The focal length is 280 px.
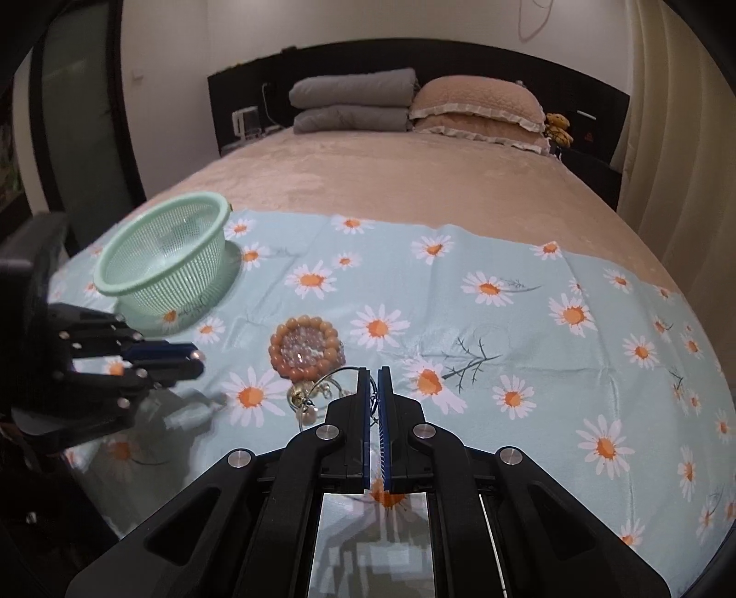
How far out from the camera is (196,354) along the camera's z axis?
177 millimetres

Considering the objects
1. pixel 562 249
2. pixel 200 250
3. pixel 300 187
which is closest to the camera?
pixel 200 250

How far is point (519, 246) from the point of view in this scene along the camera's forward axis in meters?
0.358

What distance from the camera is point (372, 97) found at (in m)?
1.072

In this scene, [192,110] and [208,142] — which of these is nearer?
[192,110]

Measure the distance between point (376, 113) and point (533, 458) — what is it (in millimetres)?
1423

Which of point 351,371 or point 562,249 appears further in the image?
point 562,249

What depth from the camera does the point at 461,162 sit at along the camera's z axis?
712 mm

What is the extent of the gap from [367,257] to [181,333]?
0.791ft

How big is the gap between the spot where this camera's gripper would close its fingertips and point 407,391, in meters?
0.097

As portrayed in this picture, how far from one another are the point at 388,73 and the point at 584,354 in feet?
4.817

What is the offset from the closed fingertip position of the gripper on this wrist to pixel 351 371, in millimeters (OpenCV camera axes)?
(-13, 18, 104)

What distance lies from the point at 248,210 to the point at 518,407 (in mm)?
499

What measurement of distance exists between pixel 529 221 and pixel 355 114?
1115 mm

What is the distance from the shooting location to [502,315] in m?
0.261

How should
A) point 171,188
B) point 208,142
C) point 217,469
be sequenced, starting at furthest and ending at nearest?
point 208,142 > point 171,188 > point 217,469

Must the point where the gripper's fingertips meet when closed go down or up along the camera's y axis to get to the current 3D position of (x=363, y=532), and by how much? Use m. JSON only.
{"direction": "down", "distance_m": 0.105}

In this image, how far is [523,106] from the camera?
908 millimetres

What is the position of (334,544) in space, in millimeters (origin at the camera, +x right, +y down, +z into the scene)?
(-20, 148, 129)

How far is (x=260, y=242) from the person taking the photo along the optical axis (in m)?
0.381

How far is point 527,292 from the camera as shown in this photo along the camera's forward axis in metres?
0.286

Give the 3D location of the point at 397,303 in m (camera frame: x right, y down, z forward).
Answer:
(0.032, -0.003, 0.288)

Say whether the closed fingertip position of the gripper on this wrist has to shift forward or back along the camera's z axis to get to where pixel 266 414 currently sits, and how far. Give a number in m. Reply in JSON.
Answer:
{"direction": "forward", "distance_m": 0.070}

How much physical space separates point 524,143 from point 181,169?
7.371 ft

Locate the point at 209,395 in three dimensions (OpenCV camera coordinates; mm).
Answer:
(-136, 77, 209)

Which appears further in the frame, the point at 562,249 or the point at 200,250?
the point at 562,249

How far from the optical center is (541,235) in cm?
39.0
